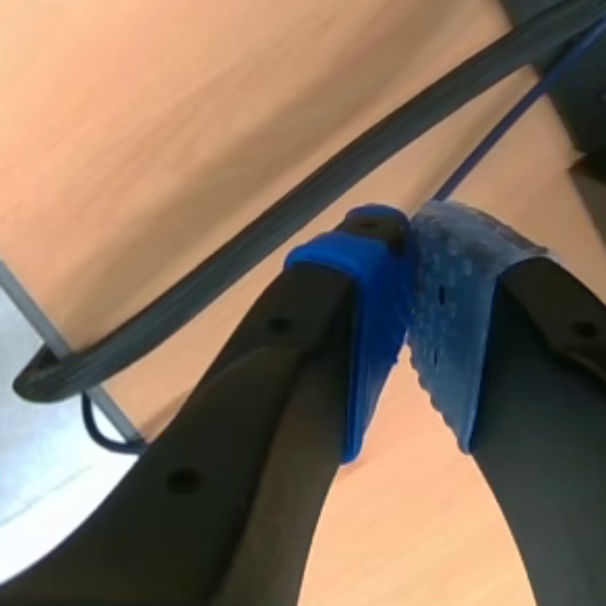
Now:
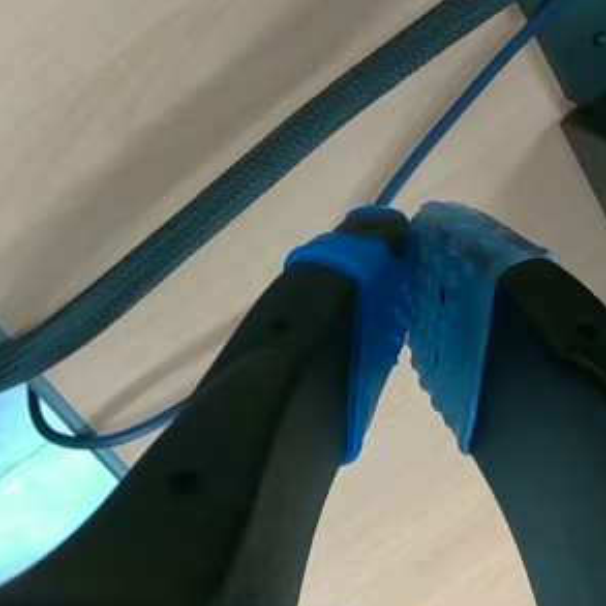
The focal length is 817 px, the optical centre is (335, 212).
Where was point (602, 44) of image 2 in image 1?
[605, 101]
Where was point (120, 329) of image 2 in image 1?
[172, 346]
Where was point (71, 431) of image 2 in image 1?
[123, 438]
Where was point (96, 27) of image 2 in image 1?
[163, 80]
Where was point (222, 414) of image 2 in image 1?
on the gripper
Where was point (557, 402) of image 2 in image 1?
on the gripper
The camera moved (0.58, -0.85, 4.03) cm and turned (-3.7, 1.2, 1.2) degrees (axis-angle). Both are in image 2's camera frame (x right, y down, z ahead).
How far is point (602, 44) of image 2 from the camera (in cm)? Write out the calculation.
Match in image 1: (605, 101)
Lens distortion: small
With the camera's turn undone = (605, 101) rotated by (3.7, -1.2, -1.2) degrees = (586, 42)
Shift in x = 586 - 602 = -16 px
Pixels from centre = 586 - 335 = 251 px
Depth = (focal length * move right - pixels from centre * move ahead) / shift = (817 * 0.58 - 251 * 4.03) / (-16) = (473.86 - 1011.53) / (-16) = -537.67 / (-16) = 33.6 cm
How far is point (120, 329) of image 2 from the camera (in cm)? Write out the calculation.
Match in image 1: (172, 346)
Lens distortion: small
With the camera's turn undone = (172, 346) rotated by (3.7, -1.2, -1.2) degrees = (158, 296)
Shift in x = 158 - 120 = 38 px
Pixels from centre = 158 - 335 = -177 px
Depth = (focal length * move right - pixels from centre * move ahead) / shift = (817 * 0.58 - (-177) * 4.03) / 38 = (473.86 - (-713.31)) / 38 = 1187.17 / 38 = 31.2 cm
